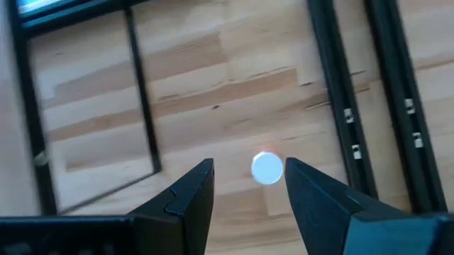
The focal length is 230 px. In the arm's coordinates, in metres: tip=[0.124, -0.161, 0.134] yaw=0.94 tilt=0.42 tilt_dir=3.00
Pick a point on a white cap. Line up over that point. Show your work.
White cap: pixel (267, 167)
Spot straight below the gripper: (265, 151)
Offset right in the picture ≈ 0.001 m
Offset up in the picture ≈ -0.014 m
Picture right, in the arm's axes = (cos(yaw), sin(yaw)) = (cos(0.94), sin(0.94)) = (0.590, 0.808)
Picture up, in the arm's axes = (-sin(yaw), cos(yaw)) = (-0.808, 0.590)
Move = offset right × picture right + offset up × picture up = 0.001 × (0.590, 0.808) + (-0.014) × (-0.808, 0.590) = (0.012, -0.007) m
Goal = tip + move = (0.124, -0.161) + (0.012, -0.007) = (0.136, -0.168) m
Length of the move = √(0.012² + (-0.007)²) = 0.014 m
Lined up to begin with (within 0.02 m)? 0.014 < 0.02, so yes
